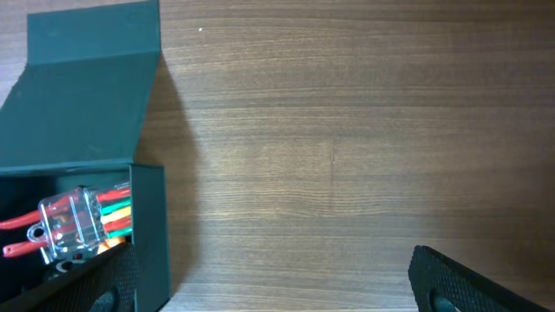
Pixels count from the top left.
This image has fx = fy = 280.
**Question:** Current distance from fingertips to the lid?
**Answer:** I'd put it at 14.7 inches.

